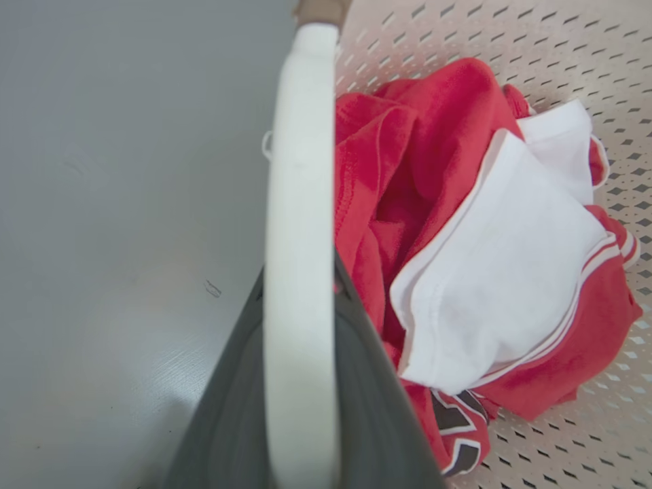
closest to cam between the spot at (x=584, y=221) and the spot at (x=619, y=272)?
The spot at (x=584, y=221)
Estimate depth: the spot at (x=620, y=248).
About 21.2 cm
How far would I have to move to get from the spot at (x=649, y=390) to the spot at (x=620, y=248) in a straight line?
About 8.3 cm
